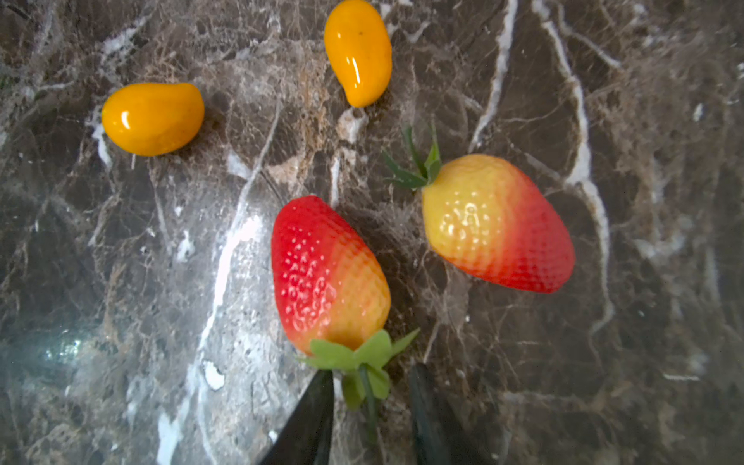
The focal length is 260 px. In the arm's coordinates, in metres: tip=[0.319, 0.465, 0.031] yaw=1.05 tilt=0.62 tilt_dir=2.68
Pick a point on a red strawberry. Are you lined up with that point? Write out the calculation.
Red strawberry: at (328, 273)
Where the gripper would land if it went straight down: (368, 378)
Offset right in the image ≈ -0.012 m
Offset up in the image ≈ 0.035 m
Image right, in the arm's axes = (cos(yaw), sin(yaw)) = (cos(1.05), sin(1.05)) = (0.498, 0.867)
Image up, in the arm's axes = (-sin(yaw), cos(yaw)) = (-0.867, 0.498)
Move = offset right · image right + offset up · image up = -0.012 · (0.498, 0.867) + 0.035 · (-0.867, 0.498) = (-0.036, 0.007) m
New position = tip + move = (0.319, 0.465) + (-0.036, 0.007) = (0.283, 0.472) m
Distance to move = √((-0.036)² + 0.007²) = 0.037 m
Lined up (within 0.02 m)? 0.037 ≥ 0.02, so no
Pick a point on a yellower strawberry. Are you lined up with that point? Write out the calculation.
Yellower strawberry: at (495, 223)
Where the gripper would land if it went straight down: (368, 378)
Offset right in the image ≈ 0.041 m
Offset up in the image ≈ 0.049 m
Image right, in the arm's axes = (cos(yaw), sin(yaw)) = (cos(1.05), sin(1.05)) = (0.498, 0.867)
Image up, in the arm's axes = (-sin(yaw), cos(yaw)) = (-0.867, 0.498)
Move = offset right · image right + offset up · image up = 0.041 · (0.498, 0.867) + 0.049 · (-0.867, 0.498) = (-0.022, 0.060) m
New position = tip + move = (0.319, 0.465) + (-0.022, 0.060) = (0.297, 0.525) m
Distance to move = √((-0.022)² + 0.060²) = 0.064 m
Lined up (within 0.02 m)? 0.064 ≥ 0.02, so no
